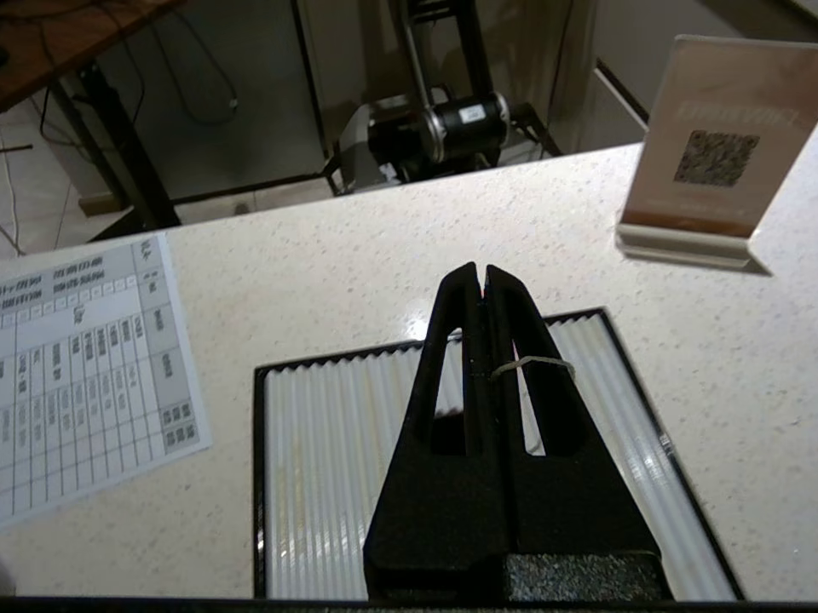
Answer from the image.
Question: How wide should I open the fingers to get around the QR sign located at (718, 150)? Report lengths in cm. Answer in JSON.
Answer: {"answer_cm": 4.3}

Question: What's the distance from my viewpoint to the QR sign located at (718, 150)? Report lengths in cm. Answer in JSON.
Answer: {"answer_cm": 37.4}

